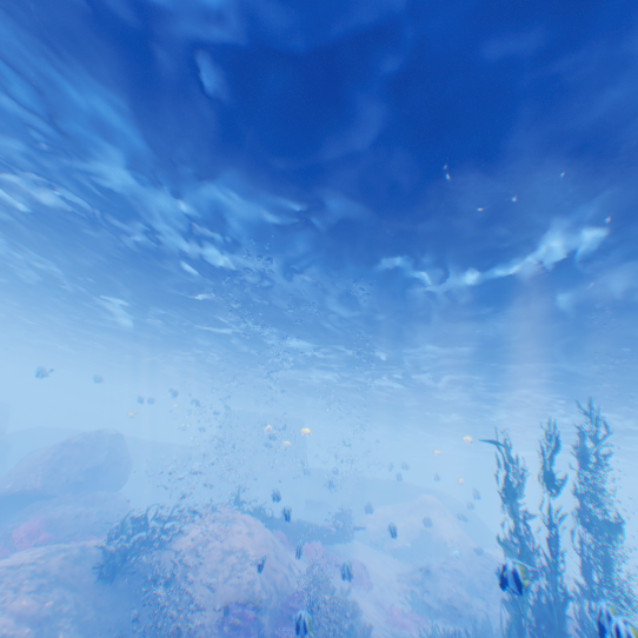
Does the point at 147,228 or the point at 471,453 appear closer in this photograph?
the point at 147,228

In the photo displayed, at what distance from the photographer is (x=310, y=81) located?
730 cm

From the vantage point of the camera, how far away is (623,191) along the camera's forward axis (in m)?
8.77

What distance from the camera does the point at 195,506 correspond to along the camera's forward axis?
1760 centimetres

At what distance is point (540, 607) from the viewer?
9.87m

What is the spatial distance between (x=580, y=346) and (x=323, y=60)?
641 inches

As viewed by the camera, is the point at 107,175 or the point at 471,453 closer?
the point at 107,175

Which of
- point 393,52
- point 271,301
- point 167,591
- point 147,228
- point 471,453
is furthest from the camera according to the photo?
point 471,453

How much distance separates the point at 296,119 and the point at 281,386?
30749 millimetres

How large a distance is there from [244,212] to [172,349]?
21.5m

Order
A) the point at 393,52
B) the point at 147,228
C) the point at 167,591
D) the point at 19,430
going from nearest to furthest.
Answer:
the point at 393,52
the point at 167,591
the point at 147,228
the point at 19,430

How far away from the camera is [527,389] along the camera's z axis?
946 inches

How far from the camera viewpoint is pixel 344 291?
15.6 m

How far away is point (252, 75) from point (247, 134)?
1.54 metres

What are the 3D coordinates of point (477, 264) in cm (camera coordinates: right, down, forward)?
(508, -180, 1235)

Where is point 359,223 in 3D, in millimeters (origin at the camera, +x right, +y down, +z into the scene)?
(1200, -2910, 11261)

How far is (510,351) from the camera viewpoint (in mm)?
18795

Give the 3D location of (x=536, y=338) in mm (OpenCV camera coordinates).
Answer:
(9407, 789, 16923)

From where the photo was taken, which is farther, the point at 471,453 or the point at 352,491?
the point at 471,453

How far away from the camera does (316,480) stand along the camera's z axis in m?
38.6

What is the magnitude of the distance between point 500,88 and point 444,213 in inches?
144

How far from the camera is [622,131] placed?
7409mm

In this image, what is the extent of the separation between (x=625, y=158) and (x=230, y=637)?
15576mm
